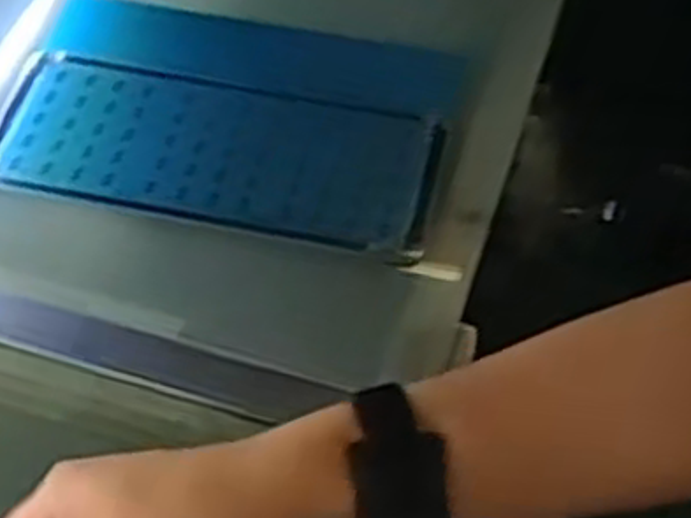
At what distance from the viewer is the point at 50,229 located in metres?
0.672

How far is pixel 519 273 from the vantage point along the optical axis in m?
0.786

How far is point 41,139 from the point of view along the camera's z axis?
714mm

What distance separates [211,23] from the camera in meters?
0.786

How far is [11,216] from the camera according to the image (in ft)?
2.213

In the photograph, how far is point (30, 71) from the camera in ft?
2.495

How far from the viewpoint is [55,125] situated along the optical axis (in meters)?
0.722

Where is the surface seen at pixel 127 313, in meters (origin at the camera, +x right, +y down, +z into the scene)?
(-0.116, 0.029, 0.641)

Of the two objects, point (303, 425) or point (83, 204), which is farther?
point (83, 204)

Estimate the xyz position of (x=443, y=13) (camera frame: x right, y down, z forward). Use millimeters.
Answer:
(108, -270, 1328)

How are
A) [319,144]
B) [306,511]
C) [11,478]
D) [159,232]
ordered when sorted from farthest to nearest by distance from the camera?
[319,144]
[159,232]
[11,478]
[306,511]

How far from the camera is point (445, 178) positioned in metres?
0.755

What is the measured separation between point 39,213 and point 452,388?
1.015 ft

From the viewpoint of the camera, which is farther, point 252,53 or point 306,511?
point 252,53

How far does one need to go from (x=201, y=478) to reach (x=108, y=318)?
0.212 metres

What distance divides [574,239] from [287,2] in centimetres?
61.4

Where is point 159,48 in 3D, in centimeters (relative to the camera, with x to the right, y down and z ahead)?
(-11.8, -13.3, 76.2)

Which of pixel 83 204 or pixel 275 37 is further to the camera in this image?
pixel 275 37

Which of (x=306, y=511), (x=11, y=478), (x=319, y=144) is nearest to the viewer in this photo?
(x=306, y=511)

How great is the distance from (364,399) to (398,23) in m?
0.930

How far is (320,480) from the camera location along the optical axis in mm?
454

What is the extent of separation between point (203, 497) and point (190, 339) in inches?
7.66
